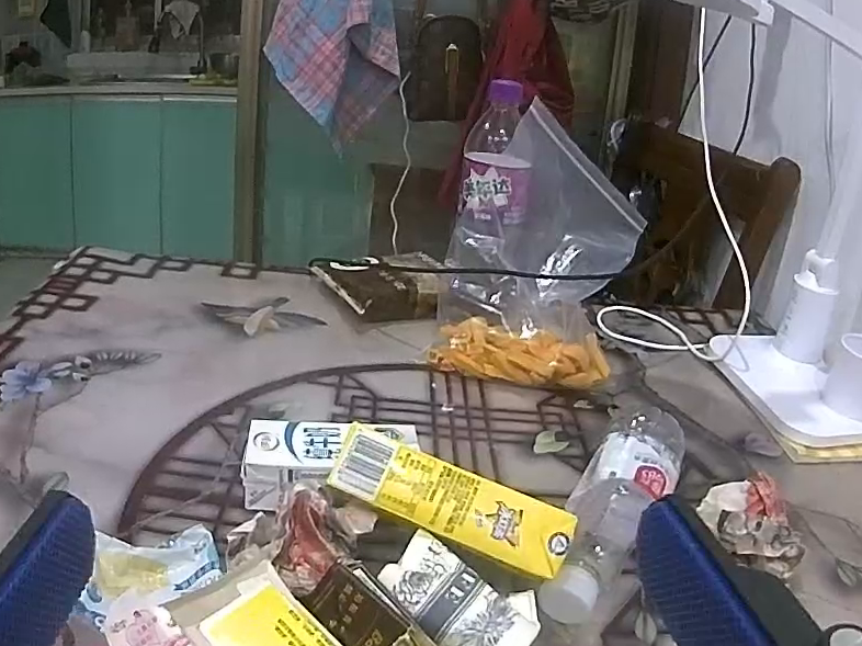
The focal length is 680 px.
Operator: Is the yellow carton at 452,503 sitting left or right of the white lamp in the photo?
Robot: left
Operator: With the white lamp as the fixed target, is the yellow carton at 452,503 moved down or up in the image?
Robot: up
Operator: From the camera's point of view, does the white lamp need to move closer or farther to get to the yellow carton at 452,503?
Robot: closer
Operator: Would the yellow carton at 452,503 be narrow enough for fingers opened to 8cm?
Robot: yes
